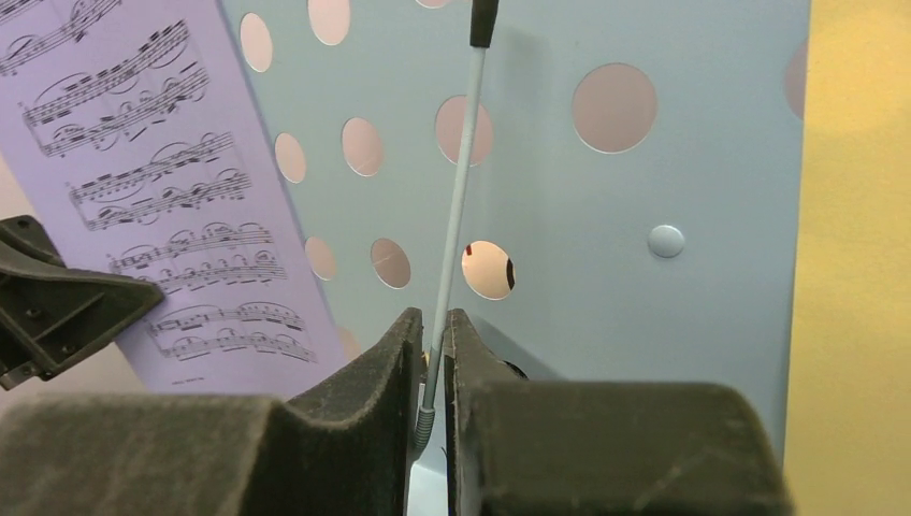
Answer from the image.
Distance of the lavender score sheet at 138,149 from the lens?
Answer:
The lavender score sheet at 138,149 sits about 249 mm away.
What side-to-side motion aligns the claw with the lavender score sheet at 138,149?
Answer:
Roughly 162 mm left.
